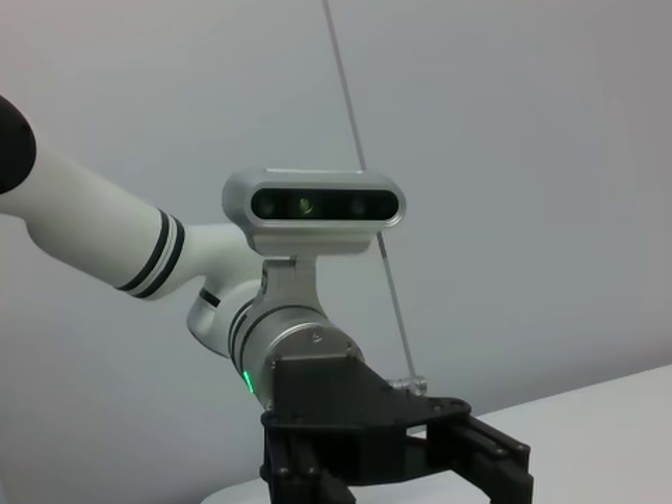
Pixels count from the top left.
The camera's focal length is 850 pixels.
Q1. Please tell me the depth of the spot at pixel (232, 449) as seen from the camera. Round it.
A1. 90cm.

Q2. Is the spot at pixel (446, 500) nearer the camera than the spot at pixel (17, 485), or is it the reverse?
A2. The spot at pixel (446, 500).

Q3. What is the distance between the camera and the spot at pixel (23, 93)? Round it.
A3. 83cm.

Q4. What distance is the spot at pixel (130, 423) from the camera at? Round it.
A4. 88cm.

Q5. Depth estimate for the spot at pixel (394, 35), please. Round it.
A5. 89cm.

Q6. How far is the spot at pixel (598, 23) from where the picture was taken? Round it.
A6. 93cm.

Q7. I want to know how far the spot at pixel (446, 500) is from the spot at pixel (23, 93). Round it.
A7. 55cm.

